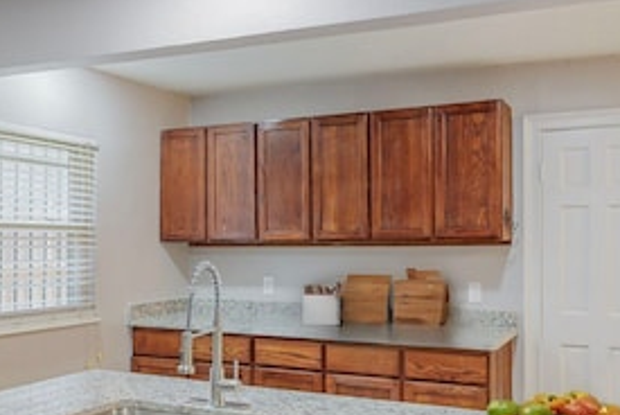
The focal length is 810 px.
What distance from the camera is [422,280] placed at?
5127 mm

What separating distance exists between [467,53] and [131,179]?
83.6 inches

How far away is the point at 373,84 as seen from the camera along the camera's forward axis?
17.4ft

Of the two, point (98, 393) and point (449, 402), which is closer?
point (98, 393)

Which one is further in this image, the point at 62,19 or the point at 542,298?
the point at 542,298

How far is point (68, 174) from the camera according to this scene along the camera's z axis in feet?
14.8

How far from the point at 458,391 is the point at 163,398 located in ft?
6.69

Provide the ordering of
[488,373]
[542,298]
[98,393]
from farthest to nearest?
[542,298]
[488,373]
[98,393]

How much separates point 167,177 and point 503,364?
94.1 inches

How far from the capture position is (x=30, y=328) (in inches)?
162

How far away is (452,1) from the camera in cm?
263

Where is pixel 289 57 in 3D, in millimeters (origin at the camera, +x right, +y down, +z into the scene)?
(-128, -833, 4604)

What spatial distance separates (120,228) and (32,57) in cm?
192

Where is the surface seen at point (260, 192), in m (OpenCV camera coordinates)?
(-0.33, -0.09, 5.26)

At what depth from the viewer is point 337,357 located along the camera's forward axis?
4.50 metres

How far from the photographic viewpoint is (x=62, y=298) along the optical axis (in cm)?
444

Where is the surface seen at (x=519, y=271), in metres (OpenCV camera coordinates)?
(1.20, 0.38, 5.07)

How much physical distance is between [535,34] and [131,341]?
9.38 ft

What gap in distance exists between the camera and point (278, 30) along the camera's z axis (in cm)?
283

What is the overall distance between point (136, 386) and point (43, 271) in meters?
1.71

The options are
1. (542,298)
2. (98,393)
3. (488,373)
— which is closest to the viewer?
(98,393)

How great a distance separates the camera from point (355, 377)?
175 inches
